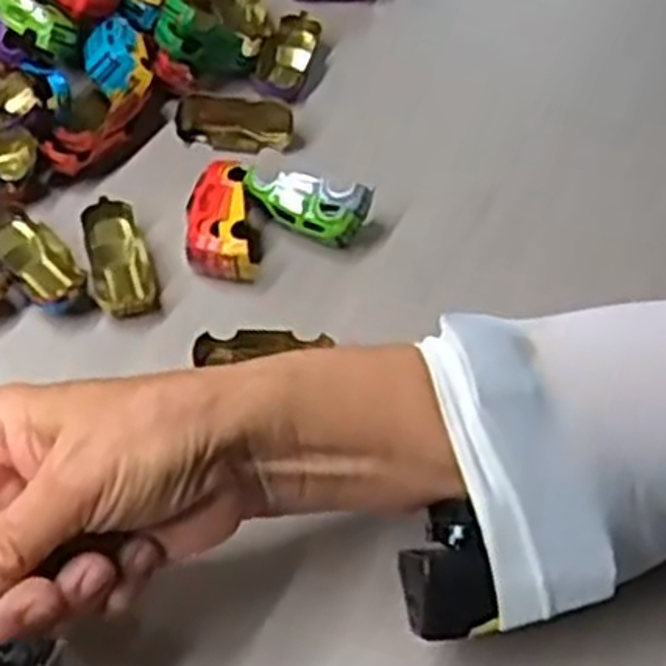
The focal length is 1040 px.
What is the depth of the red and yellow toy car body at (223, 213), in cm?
52.8
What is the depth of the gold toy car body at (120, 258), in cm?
52.0
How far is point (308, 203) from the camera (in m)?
0.52
